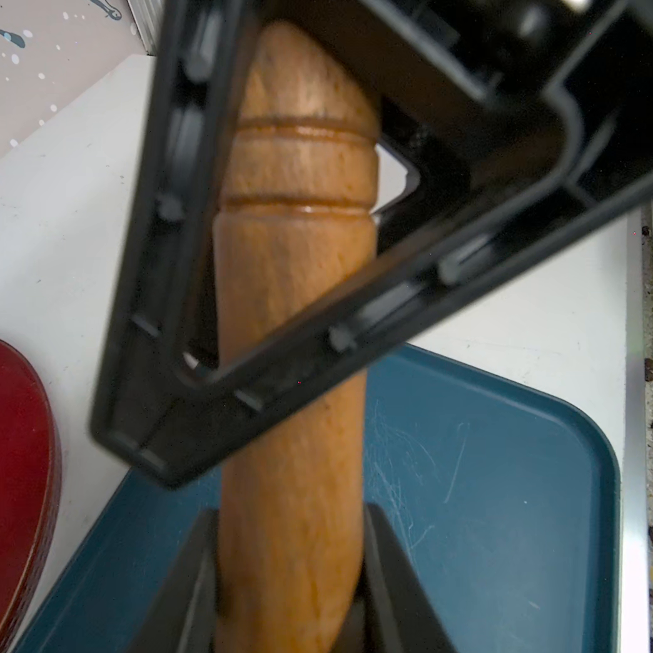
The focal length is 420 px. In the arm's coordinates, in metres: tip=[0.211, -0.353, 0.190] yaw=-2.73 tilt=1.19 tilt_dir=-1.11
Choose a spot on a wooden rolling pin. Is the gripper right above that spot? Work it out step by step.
Wooden rolling pin: pixel (294, 280)
Spot straight below the gripper: (298, 521)
Offset right in the image ≈ 0.008 m
Offset up in the image ≈ 0.015 m
Image right, in the arm's axes = (cos(yaw), sin(yaw)) = (cos(-2.73), sin(-2.73)) = (-0.916, -0.400)
Image up, in the arm's axes = (-sin(yaw), cos(yaw)) = (0.400, -0.916)
Move = offset right · image right + offset up · image up = 0.008 · (-0.916, -0.400) + 0.015 · (0.400, -0.916) = (-0.001, -0.017) m
Target = tip + move = (0.211, -0.353) + (-0.001, -0.017) = (0.210, -0.370) m
Distance to move = √((-0.001)² + (-0.017)²) = 0.017 m
Lined up (within 0.02 m)? 0.017 < 0.02, so yes
